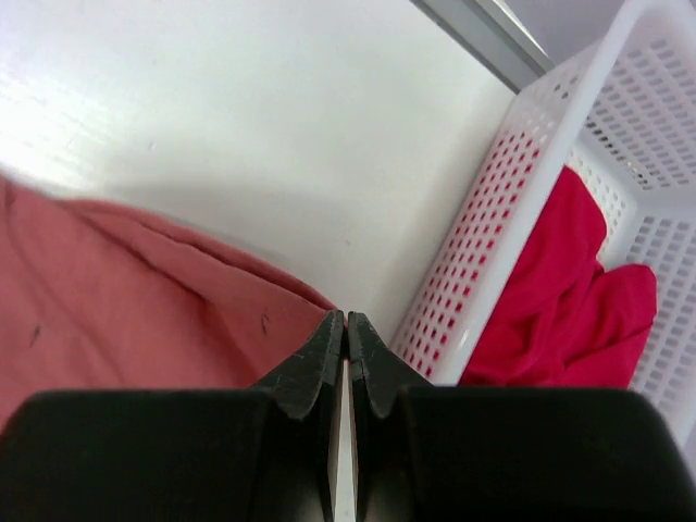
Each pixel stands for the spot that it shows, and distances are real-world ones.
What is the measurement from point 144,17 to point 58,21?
0.130 feet

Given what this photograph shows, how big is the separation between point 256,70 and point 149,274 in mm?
134

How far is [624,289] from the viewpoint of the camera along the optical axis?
372 millimetres

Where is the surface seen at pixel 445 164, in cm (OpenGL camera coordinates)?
(7.6, 7.1, -32.2)

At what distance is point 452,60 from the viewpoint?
0.311 metres

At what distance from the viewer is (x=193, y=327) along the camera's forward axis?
0.246 m

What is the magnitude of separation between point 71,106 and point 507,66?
31.1 centimetres

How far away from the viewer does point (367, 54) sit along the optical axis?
282 millimetres

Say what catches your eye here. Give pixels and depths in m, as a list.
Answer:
- brick-red cloth (131,294): 0.235 m
- crimson-pink t-shirt (566,294): 0.353 m
- white perforated basket (511,218): 0.233 m

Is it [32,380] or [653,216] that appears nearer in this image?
[32,380]

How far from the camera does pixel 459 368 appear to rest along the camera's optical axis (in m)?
0.219

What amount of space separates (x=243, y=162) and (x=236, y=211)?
0.030 metres

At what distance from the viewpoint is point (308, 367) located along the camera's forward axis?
0.300 ft

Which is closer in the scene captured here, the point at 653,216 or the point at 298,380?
the point at 298,380

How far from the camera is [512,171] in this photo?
10.77 inches

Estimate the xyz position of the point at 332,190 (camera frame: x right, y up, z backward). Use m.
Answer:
(-0.008, 0.046, -0.287)

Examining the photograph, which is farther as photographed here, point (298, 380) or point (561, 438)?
point (298, 380)

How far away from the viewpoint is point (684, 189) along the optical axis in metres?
0.377
